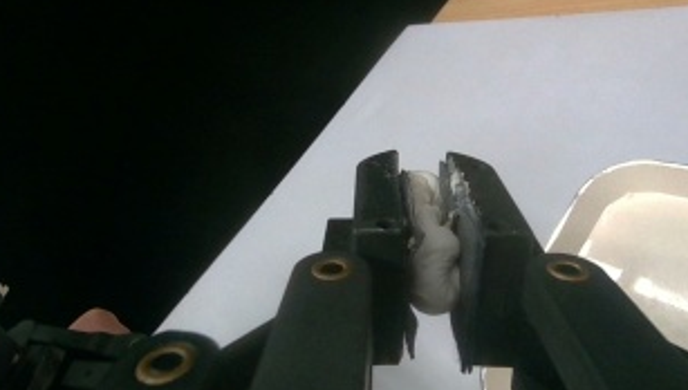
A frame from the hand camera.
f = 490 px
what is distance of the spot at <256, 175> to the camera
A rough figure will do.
Depth: 1.02 m.

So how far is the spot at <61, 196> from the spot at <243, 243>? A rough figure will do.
Looks like 0.55 m.

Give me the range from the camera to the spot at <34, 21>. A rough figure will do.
I'd say 0.80 m.

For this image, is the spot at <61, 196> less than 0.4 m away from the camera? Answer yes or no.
no

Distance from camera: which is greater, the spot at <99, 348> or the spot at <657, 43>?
The spot at <657, 43>, by depth.

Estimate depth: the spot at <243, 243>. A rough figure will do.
Estimated at 0.47 m.

